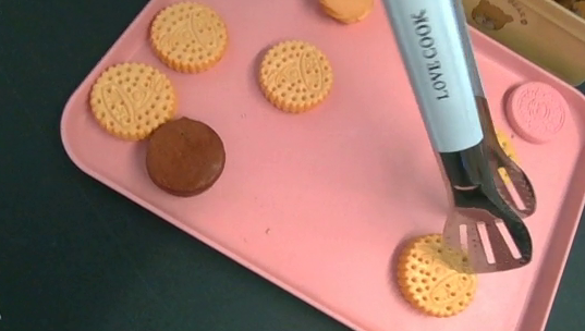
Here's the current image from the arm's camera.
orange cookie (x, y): (434, 276)
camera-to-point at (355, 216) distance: 0.286 m
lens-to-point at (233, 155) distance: 0.285 m
